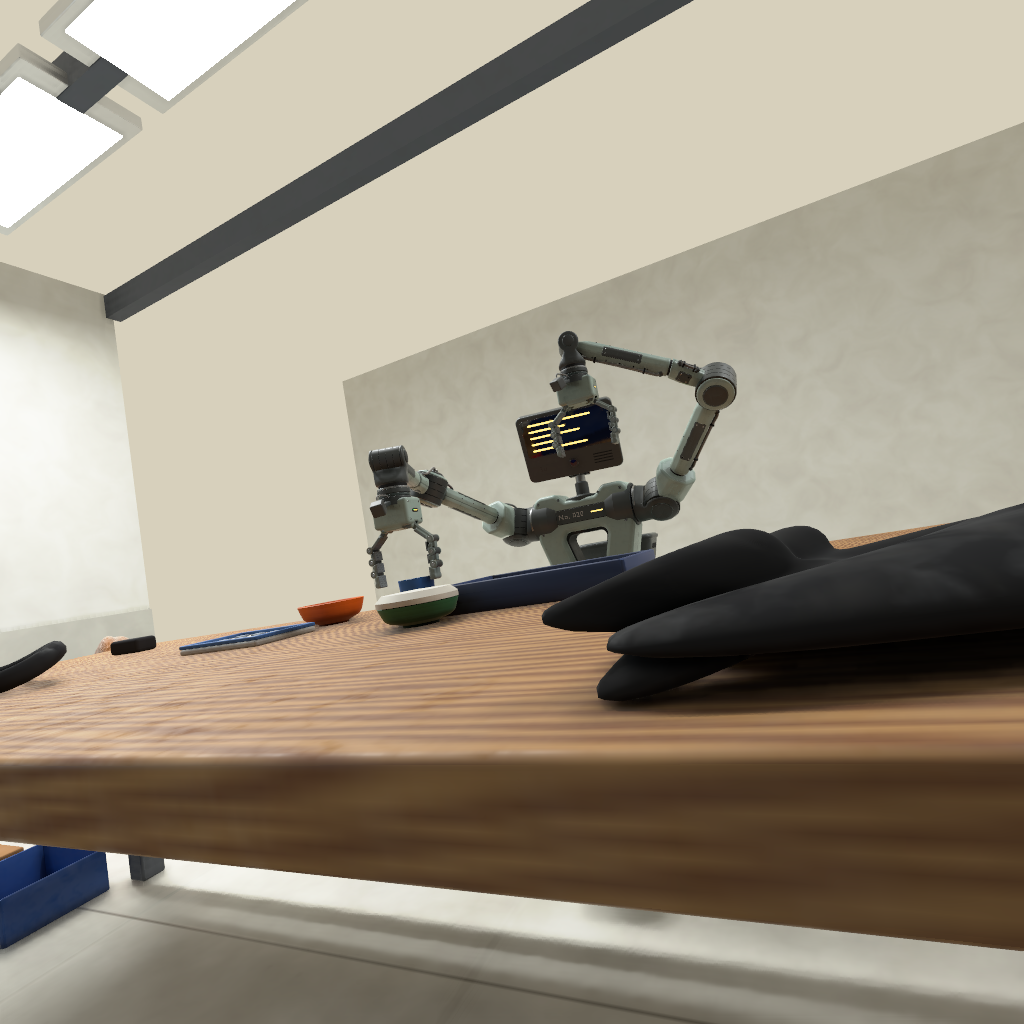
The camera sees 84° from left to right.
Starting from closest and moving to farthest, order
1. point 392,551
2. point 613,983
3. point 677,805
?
point 677,805 < point 613,983 < point 392,551

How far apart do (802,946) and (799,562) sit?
1284 millimetres

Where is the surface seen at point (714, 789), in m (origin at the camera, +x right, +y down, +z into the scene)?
(0.071, 0.097, 0.197)

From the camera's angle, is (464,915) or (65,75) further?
(65,75)

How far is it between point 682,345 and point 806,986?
6.788m

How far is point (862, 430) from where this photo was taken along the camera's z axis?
6162 millimetres

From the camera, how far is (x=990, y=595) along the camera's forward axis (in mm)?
222

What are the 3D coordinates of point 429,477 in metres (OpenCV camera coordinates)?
(-0.205, -0.086, 1.403)

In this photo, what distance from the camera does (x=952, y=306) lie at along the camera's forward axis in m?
5.817

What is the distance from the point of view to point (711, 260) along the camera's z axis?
6.823 meters

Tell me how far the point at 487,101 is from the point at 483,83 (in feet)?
0.371

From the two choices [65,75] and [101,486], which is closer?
[65,75]

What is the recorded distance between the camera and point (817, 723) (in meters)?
0.208

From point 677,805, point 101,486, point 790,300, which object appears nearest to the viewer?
point 677,805

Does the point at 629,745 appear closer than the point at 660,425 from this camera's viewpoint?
Yes

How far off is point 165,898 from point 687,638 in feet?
7.509

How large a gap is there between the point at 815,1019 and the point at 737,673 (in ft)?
3.709

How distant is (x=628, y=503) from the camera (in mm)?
1484

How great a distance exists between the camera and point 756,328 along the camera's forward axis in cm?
661.3

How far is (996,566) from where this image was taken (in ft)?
0.755

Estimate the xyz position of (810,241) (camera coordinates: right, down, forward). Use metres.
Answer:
(3.359, -3.044, 6.369)

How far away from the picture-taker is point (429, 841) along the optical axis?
0.815ft

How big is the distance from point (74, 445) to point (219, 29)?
3814 millimetres
